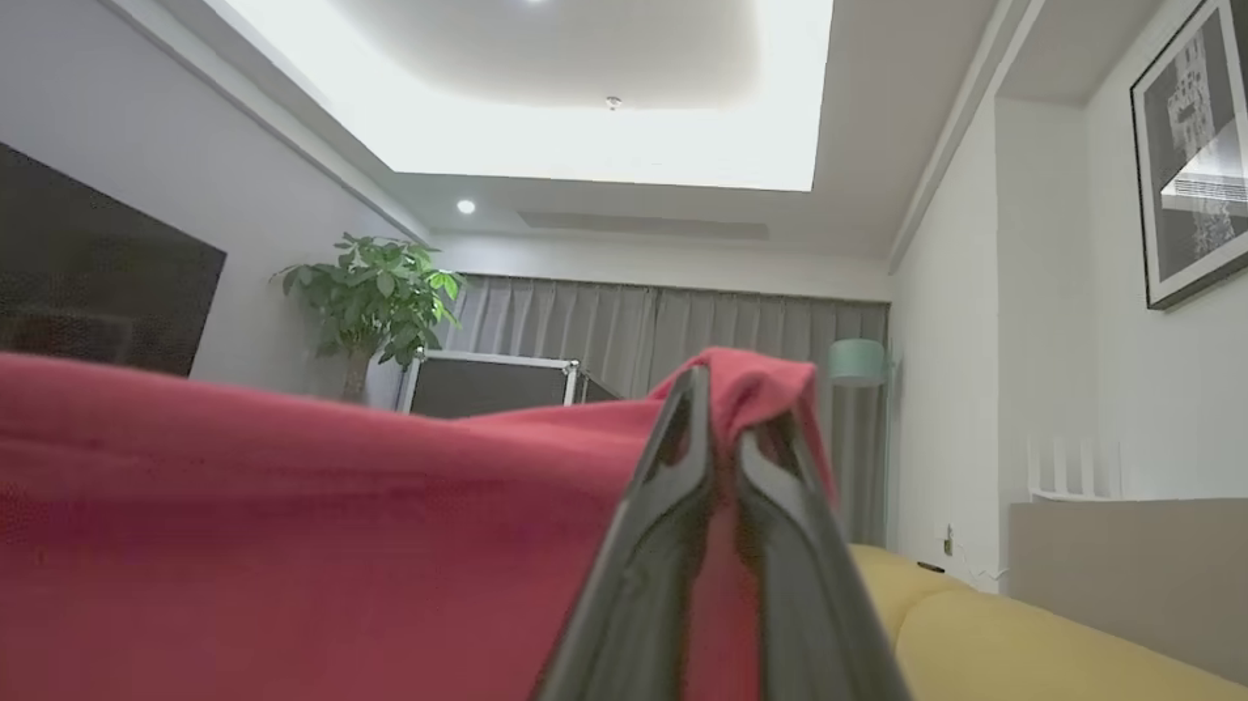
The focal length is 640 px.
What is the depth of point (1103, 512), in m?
1.21
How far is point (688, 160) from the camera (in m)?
3.26
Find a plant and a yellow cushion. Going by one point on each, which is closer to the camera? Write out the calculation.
Plant: pixel (373, 301), depth ≈ 311.4 cm
Yellow cushion: pixel (1124, 662), depth ≈ 74.1 cm
Compare the depths: 74.1 < 311.4
Answer: yellow cushion
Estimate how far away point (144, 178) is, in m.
2.29
